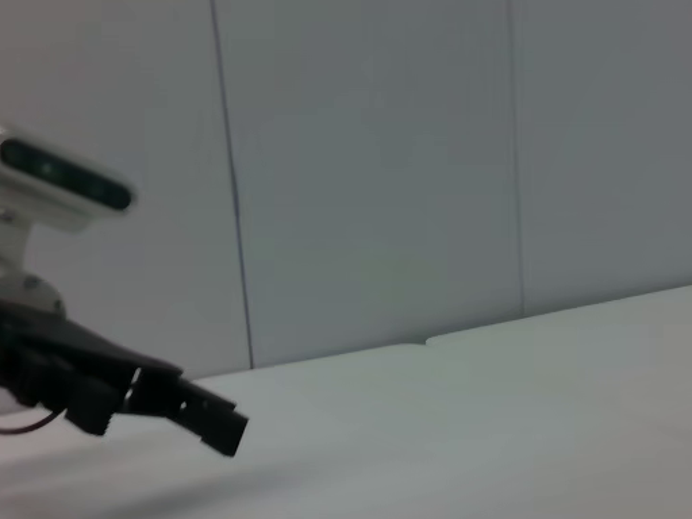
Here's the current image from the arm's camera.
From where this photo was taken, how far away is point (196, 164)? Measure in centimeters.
Somewhere near 86.7 cm.
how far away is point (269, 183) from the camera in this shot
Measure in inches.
I'd say 35.7 in.
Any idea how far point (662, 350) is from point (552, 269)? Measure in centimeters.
Looks like 24.8 cm.
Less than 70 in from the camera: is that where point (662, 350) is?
Yep
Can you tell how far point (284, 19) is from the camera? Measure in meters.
I'd say 0.890 m.
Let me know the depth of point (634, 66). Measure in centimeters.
Roughly 112.6 cm.
